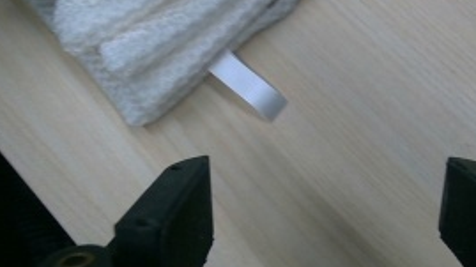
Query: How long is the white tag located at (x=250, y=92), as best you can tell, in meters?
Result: 0.031 meters.
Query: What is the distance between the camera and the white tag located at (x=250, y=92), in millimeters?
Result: 145 millimeters.
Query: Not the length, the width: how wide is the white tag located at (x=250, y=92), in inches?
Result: 0.4 inches.
